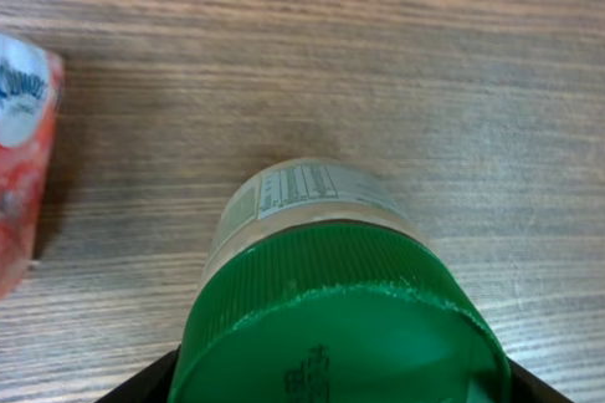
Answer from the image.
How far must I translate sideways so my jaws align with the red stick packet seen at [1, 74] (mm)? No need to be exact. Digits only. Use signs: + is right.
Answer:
-73
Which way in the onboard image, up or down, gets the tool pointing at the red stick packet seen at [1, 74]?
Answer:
up
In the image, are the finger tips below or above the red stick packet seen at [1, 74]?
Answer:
below
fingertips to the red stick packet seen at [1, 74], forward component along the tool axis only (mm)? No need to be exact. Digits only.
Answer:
21
